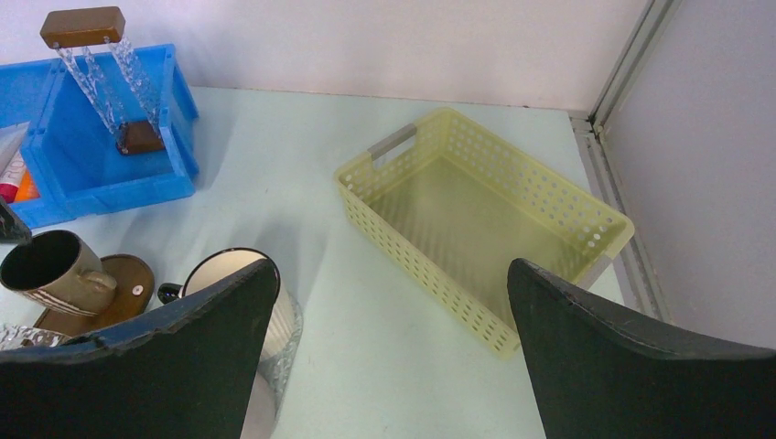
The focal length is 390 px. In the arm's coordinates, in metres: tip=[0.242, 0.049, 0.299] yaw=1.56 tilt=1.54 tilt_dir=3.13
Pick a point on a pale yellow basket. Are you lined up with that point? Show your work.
Pale yellow basket: pixel (587, 216)
Spot straight below the gripper: (396, 421)
Gap right in the image ≈ 0.231 m
Gap up in the image ≈ 0.215 m
Image right, in the arm's axes = (cos(yaw), sin(yaw)) = (cos(1.56), sin(1.56)) = (0.011, 1.000)
Image up, in the arm's axes = (-sin(yaw), cos(yaw)) = (-1.000, 0.011)
Move = gap right × image right + gap up × image up = 0.231 × (0.011, 1.000) + 0.215 × (-1.000, 0.011) = (-0.212, 0.233) m
Target = tip + move = (0.242, 0.049) + (-0.212, 0.233) = (0.030, 0.282) m
Length of the move = √((-0.212)² + 0.233²) = 0.315 m
Lined up (within 0.02 m)? 0.315 ≥ 0.02, so no
